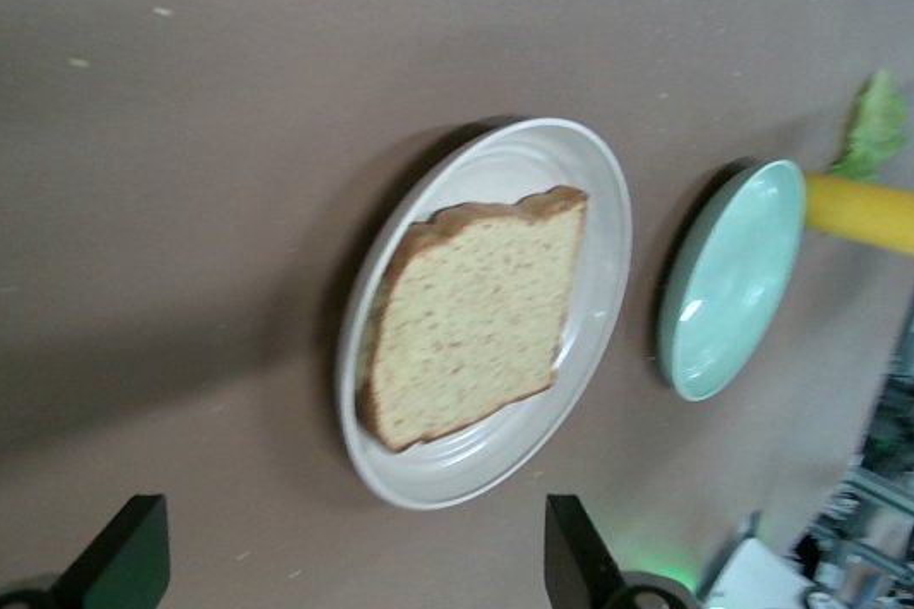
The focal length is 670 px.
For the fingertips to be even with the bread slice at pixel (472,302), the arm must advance 14.0cm.
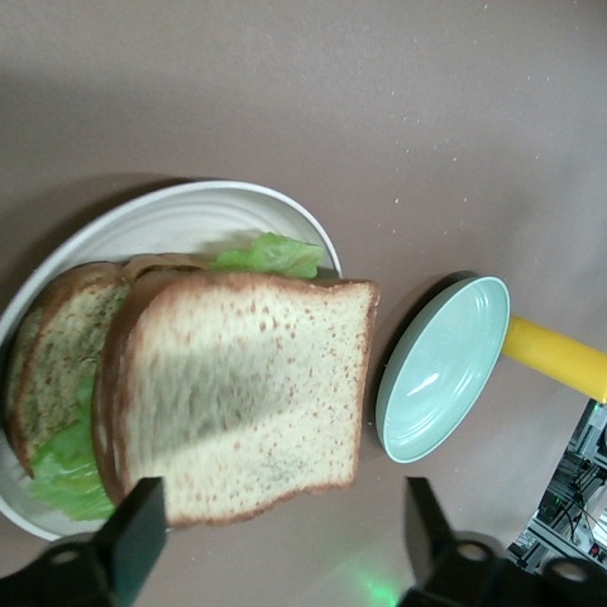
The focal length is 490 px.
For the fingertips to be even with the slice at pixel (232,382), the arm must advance 3.5cm.
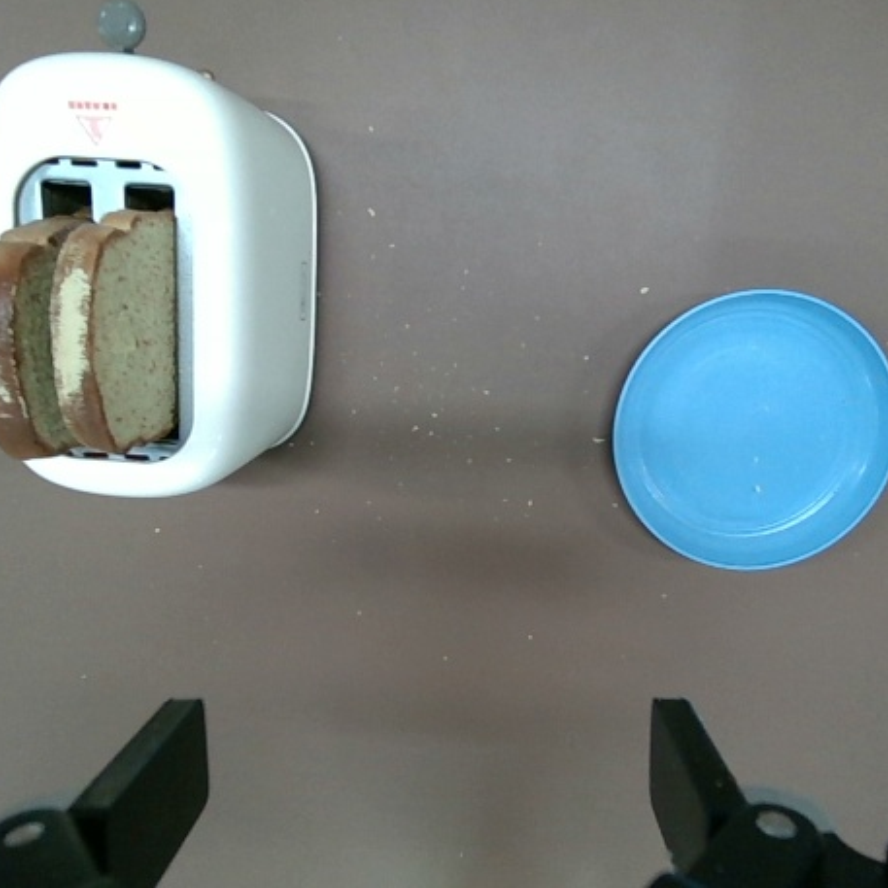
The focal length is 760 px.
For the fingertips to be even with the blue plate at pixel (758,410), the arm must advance 37.6cm.
